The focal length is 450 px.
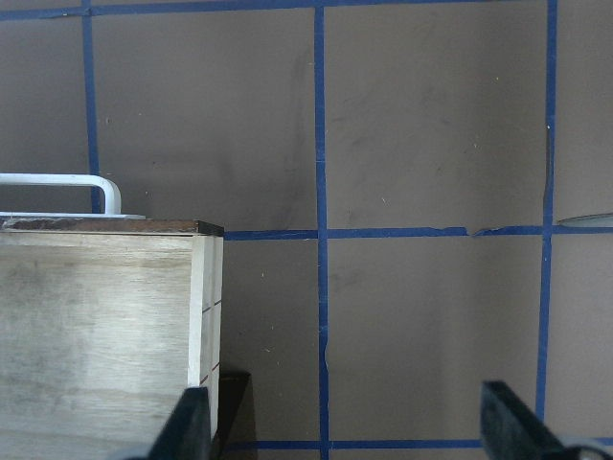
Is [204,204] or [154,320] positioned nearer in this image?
[154,320]

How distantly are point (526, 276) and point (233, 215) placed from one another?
1.054 ft

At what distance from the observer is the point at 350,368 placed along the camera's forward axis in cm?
49.2

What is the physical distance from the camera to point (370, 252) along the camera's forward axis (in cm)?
47.9

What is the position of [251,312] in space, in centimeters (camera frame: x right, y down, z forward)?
(-6.2, 8.9, 48.9)

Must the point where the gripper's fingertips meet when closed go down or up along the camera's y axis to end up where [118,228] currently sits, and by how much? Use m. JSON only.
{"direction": "up", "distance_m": 0.060}

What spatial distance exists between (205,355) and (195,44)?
1.035ft

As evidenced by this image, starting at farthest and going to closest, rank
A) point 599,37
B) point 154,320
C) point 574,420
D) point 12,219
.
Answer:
point 574,420 > point 599,37 > point 154,320 > point 12,219

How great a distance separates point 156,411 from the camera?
37.1 centimetres

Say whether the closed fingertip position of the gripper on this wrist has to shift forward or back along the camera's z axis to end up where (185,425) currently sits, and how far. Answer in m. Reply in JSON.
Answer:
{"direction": "back", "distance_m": 0.041}

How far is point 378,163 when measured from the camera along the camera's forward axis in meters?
0.469

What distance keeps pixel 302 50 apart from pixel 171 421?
41.5cm

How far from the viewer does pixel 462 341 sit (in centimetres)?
48.6

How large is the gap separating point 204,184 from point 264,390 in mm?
237

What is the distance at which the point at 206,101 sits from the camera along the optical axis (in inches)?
18.39

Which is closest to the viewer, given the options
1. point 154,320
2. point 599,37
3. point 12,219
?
point 12,219

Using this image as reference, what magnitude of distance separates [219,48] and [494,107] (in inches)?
11.46

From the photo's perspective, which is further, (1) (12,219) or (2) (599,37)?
(2) (599,37)

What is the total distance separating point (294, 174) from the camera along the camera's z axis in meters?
0.472

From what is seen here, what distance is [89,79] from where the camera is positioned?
1.535 feet

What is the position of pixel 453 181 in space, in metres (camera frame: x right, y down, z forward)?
(0.153, -0.053, 0.468)

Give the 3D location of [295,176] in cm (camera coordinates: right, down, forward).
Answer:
(-1.3, -5.8, 47.3)

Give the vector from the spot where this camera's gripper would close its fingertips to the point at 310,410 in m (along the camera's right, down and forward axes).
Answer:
(-0.009, 0.143, 0.338)

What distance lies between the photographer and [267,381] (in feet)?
1.628

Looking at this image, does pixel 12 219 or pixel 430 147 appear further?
pixel 430 147

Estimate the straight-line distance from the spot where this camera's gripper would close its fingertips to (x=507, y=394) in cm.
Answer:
5.6

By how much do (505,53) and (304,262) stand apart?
0.299 m
